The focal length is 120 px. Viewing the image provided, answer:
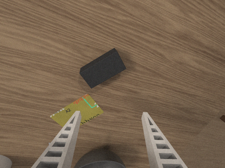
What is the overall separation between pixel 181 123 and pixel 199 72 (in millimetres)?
130

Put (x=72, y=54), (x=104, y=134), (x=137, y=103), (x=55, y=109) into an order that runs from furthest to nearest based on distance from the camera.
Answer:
(x=104, y=134) → (x=137, y=103) → (x=55, y=109) → (x=72, y=54)

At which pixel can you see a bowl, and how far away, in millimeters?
[99,157], 238 millimeters

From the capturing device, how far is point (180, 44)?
0.196 metres

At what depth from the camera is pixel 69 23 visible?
15.9cm

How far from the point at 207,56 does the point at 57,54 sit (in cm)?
25.2

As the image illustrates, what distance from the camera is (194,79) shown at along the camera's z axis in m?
0.235

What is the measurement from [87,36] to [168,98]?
7.60 inches

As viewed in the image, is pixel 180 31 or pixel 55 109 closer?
pixel 180 31

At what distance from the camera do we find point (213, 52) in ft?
0.699

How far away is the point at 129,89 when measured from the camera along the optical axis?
0.223 meters

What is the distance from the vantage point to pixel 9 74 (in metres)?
0.178

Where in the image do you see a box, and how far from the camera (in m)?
(102, 68), 0.170 m

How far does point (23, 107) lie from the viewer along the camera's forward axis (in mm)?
206

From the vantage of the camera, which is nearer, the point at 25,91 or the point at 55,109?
the point at 25,91

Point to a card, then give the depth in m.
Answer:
(81, 105), 0.221 m

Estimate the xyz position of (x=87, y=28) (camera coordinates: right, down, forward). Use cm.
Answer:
(-3.4, -7.7, 16.5)

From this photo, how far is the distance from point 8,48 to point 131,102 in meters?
0.210

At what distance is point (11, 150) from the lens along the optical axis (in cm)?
24.9

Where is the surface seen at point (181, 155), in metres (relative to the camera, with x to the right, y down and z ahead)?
(1.262, 1.316, 2.212)
